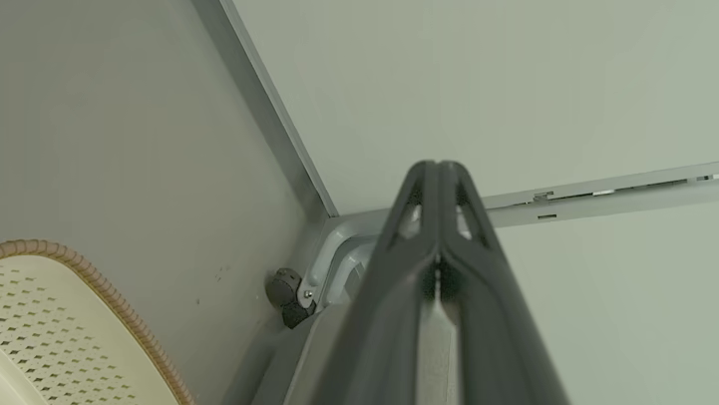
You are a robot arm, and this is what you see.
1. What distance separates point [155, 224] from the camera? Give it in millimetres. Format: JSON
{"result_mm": 732}
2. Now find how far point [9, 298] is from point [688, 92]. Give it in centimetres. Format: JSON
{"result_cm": 91.4}
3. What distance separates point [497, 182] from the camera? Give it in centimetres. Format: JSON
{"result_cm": 90.0}
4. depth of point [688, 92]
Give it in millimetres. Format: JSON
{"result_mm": 722}
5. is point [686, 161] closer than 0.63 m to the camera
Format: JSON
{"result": false}
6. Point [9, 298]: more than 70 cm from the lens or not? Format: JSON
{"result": false}
